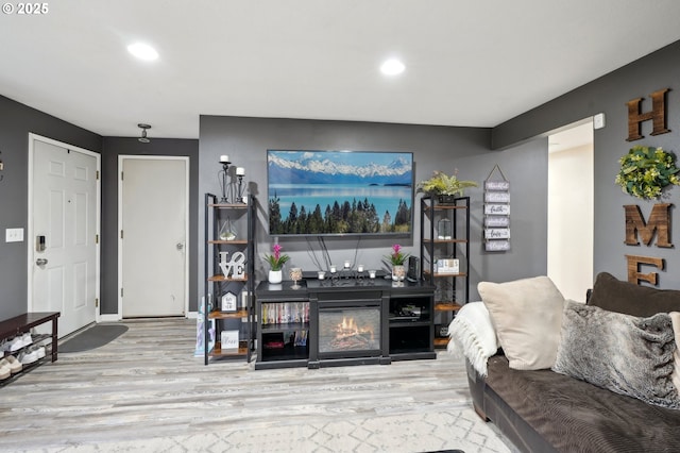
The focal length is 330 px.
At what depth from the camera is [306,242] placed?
3504 millimetres

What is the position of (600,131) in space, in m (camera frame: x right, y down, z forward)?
(1.95, -0.71, 2.47)

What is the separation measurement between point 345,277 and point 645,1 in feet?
9.33

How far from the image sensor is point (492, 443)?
1.95 m

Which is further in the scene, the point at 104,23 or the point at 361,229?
the point at 361,229

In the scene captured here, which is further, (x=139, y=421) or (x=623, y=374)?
(x=139, y=421)

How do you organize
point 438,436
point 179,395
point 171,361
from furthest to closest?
point 171,361 → point 179,395 → point 438,436

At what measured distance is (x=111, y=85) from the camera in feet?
8.57

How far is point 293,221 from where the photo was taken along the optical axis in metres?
3.36

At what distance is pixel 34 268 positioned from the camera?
324cm

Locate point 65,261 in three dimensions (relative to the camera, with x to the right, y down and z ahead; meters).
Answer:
(-3.04, 0.38, 3.66)

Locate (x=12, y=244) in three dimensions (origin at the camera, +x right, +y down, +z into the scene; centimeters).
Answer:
(-296, 16, 298)

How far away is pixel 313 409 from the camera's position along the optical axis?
2299mm

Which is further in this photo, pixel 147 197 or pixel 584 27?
pixel 147 197

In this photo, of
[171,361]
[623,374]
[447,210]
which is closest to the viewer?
[623,374]

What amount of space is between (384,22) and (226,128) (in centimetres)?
211

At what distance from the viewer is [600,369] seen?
1681 millimetres

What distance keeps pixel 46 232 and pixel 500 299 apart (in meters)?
4.24

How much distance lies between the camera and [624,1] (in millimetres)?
1603

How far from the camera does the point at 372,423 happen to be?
2.14m

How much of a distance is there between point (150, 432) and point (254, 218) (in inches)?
76.0

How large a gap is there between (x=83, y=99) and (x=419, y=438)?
3.77m

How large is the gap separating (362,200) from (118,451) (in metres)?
2.67
